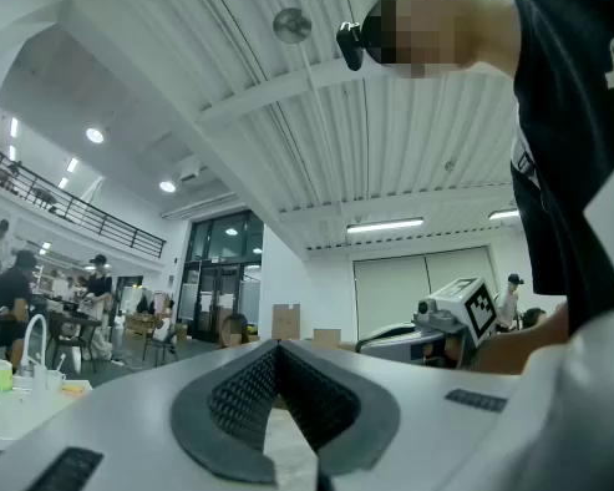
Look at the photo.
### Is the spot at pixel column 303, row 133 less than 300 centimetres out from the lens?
Yep

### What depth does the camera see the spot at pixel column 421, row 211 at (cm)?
The depth is 322.2 centimetres.

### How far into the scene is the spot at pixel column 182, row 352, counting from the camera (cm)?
Around 329.8 centimetres.

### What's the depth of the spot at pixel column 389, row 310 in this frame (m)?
Close to 4.113 metres.

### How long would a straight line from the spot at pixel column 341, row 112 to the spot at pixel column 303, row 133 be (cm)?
Straight line: 42.3 centimetres.

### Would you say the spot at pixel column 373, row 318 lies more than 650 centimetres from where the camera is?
Nope

